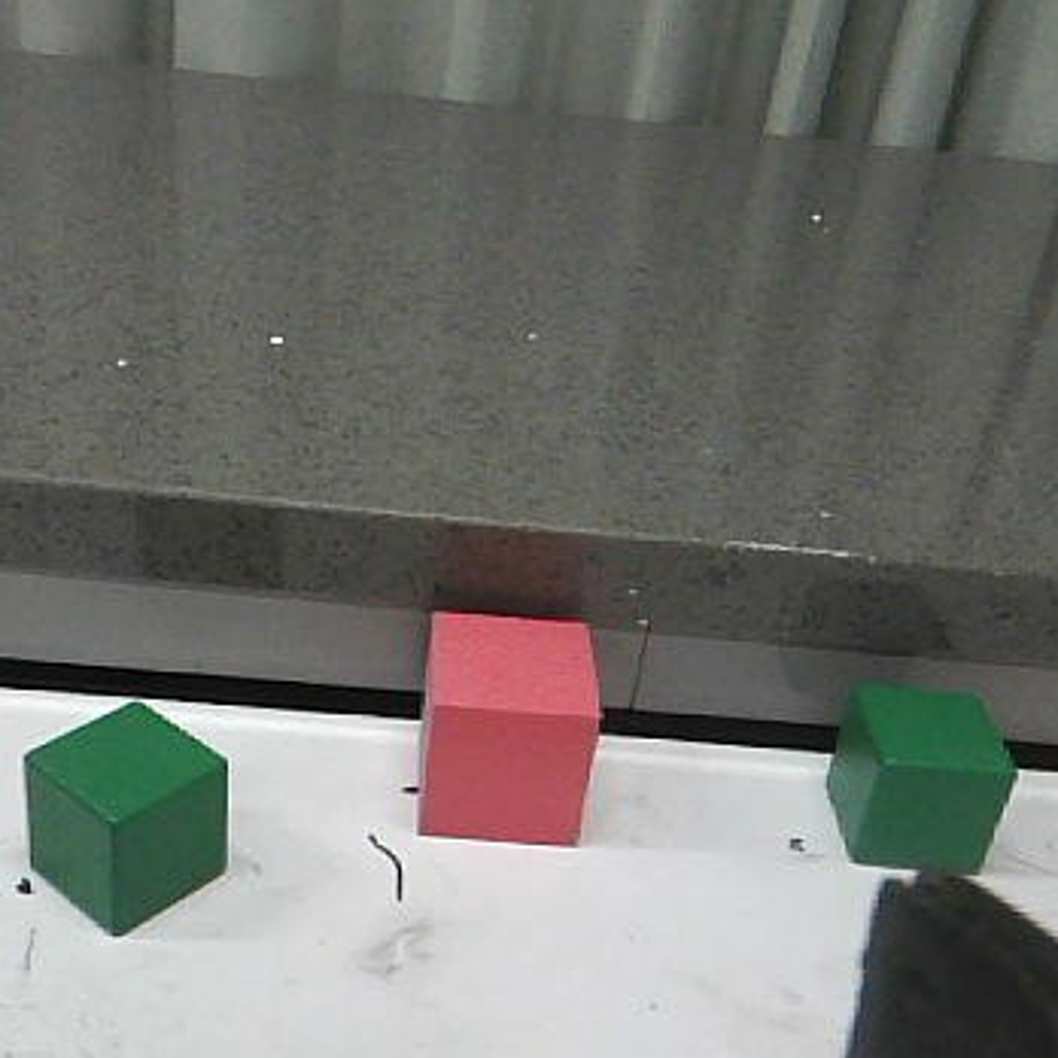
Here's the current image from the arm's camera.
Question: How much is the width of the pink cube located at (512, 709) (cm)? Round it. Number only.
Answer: 6

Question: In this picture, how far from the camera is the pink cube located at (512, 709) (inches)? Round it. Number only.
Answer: 20

